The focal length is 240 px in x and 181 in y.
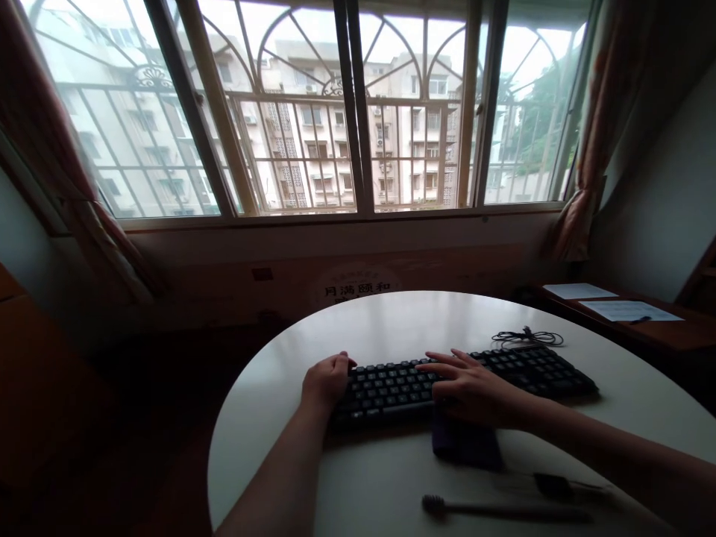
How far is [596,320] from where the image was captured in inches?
39.35

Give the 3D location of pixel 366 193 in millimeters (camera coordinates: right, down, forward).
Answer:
(54, -565, 1349)

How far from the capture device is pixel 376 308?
199.9 cm

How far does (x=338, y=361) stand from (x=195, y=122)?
4.798 feet

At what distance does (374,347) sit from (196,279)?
4.427ft

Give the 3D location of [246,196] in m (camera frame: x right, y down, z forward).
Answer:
(-0.600, -0.520, 1.374)

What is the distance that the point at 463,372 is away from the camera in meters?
0.33

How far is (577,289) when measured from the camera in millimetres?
1258

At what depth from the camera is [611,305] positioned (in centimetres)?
106.2

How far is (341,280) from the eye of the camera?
5.019 feet

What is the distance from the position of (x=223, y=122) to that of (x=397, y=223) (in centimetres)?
107.3

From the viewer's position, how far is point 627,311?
3.279 feet

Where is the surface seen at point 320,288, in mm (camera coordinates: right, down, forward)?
(-236, 169, 1559)

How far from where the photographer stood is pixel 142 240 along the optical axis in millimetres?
1310

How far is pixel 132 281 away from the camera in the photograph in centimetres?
130.0

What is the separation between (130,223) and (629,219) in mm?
2911

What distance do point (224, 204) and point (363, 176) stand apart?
759 mm
